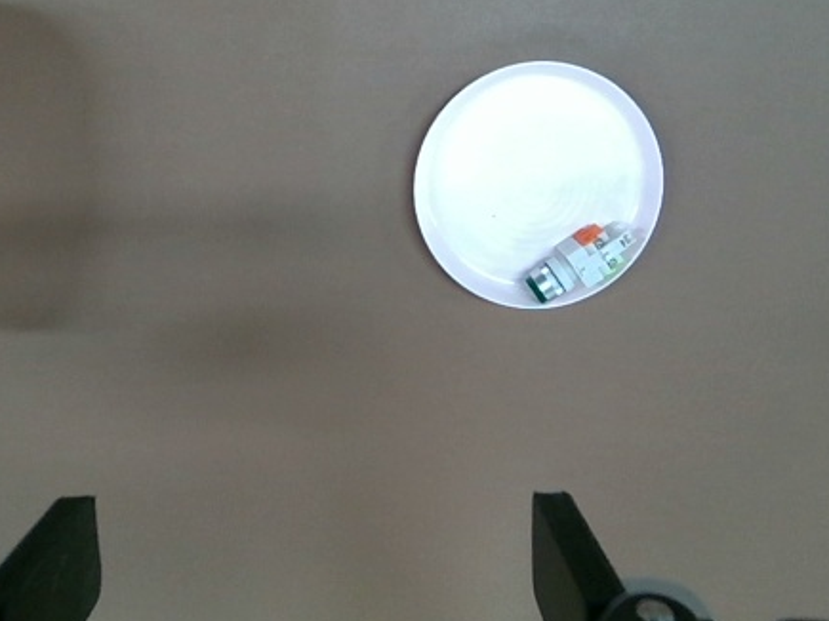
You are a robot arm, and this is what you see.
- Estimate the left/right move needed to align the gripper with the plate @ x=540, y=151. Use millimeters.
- 149mm right
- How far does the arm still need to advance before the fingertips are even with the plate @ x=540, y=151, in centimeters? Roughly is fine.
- 41cm
